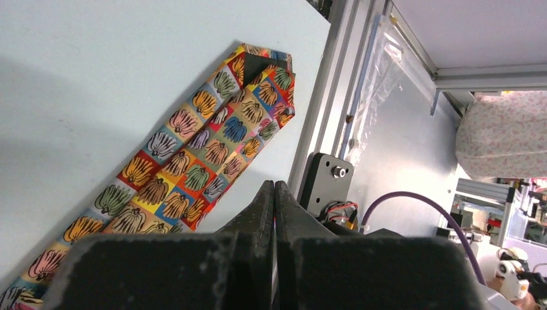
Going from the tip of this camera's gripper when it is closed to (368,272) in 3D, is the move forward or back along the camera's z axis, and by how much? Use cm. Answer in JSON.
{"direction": "back", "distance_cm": 11.8}

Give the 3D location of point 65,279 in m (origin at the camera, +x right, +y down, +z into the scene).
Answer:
(-0.024, 0.014, 0.031)

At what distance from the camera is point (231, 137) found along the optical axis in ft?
0.69

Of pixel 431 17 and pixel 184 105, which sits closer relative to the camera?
pixel 184 105

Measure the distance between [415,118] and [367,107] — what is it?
0.518ft

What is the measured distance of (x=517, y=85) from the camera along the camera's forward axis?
43.3cm

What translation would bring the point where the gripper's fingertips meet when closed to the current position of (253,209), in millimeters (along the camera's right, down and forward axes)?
(-8, 3, -44)

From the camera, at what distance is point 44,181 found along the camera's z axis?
14.8cm

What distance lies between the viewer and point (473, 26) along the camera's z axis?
360 millimetres

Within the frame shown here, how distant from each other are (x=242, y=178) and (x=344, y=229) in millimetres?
123

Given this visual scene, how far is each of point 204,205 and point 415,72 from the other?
1.274 feet

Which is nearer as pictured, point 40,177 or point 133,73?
point 40,177

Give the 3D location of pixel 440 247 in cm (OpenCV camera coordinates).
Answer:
(2.0, 1.1, 3.3)

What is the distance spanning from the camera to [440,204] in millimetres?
629

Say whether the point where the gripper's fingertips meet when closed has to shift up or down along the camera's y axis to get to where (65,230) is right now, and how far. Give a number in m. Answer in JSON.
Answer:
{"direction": "down", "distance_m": 0.025}

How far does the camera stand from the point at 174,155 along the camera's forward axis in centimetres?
18.9

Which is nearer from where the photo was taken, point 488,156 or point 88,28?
point 88,28

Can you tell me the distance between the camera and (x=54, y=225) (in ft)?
0.50

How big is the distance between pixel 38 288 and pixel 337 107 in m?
0.30

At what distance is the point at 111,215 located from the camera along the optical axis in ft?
0.55

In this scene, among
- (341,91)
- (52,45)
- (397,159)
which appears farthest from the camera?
(397,159)

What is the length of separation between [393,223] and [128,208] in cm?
41.9

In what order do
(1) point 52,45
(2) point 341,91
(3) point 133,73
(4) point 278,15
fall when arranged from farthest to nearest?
(2) point 341,91, (4) point 278,15, (3) point 133,73, (1) point 52,45

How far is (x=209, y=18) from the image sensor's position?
0.641 ft

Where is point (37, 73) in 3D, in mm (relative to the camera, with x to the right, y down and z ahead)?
(-121, -41, 139)

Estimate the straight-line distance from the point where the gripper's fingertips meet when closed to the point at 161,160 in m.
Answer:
0.09

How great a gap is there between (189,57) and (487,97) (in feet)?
2.06
